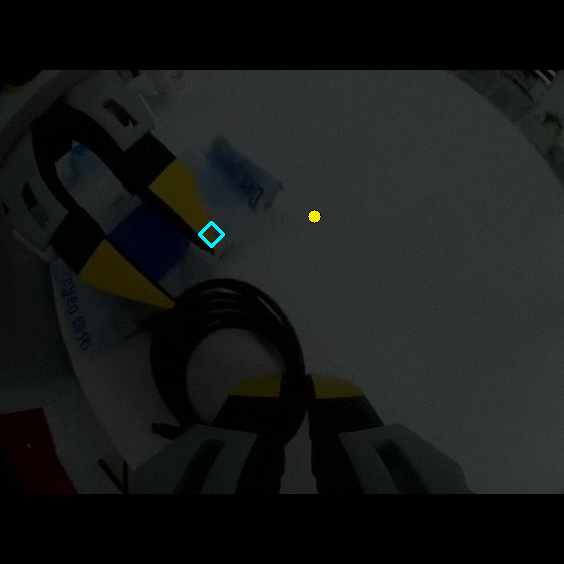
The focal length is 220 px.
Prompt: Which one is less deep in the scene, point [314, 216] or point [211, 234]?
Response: point [211, 234]

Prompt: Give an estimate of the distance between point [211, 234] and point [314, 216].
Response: roughly 8.4 cm

